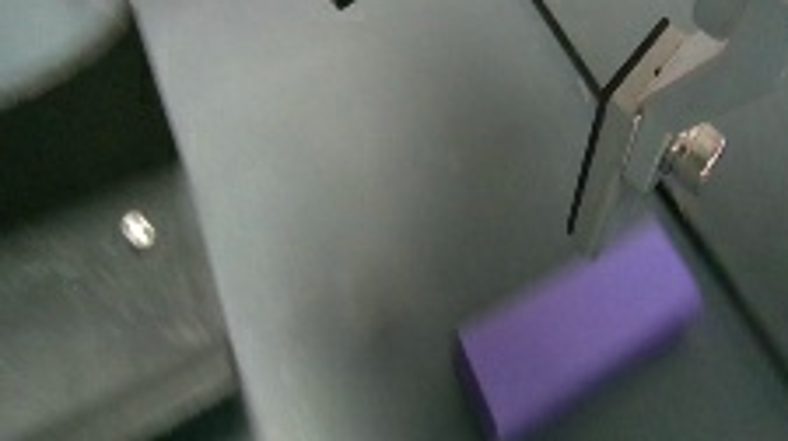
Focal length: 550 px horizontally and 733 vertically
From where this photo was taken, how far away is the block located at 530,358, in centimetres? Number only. 20.5
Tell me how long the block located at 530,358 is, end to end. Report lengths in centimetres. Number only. 10.1
